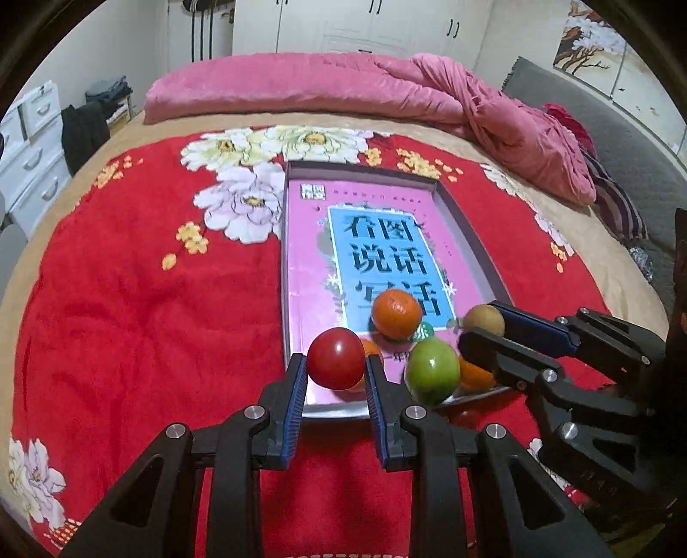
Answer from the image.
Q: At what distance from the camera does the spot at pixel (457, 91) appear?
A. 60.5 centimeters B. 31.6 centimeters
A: A
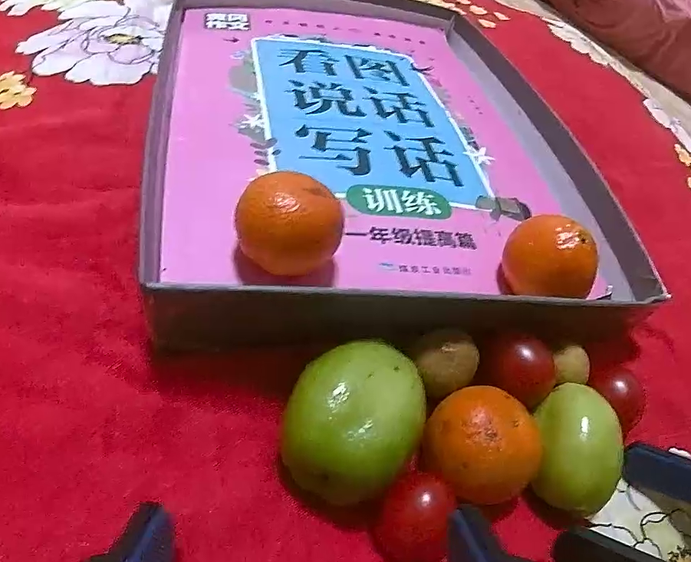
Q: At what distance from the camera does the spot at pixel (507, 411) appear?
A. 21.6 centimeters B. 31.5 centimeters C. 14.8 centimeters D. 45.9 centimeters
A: C
